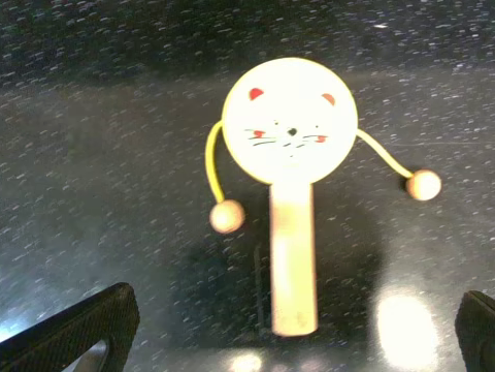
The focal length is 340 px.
(1) What is the distance that the fingertips are from the wooden rattle drum near (x=289, y=122)?
(A) 10.8 centimetres
(B) 5.7 centimetres
Solution: B
